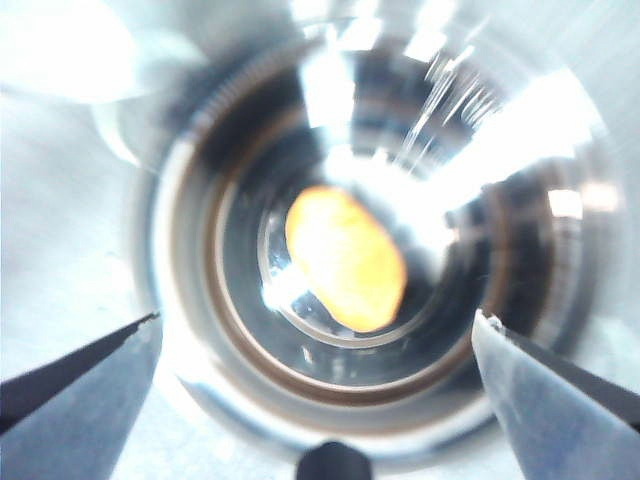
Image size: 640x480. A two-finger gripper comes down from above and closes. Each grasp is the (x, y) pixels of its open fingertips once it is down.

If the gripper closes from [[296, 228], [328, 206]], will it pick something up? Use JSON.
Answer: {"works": false, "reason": "too_narrow"}

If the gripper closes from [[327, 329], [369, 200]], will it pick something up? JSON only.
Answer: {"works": true}

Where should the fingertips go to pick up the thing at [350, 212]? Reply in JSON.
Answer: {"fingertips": [[296, 294], [388, 222]]}

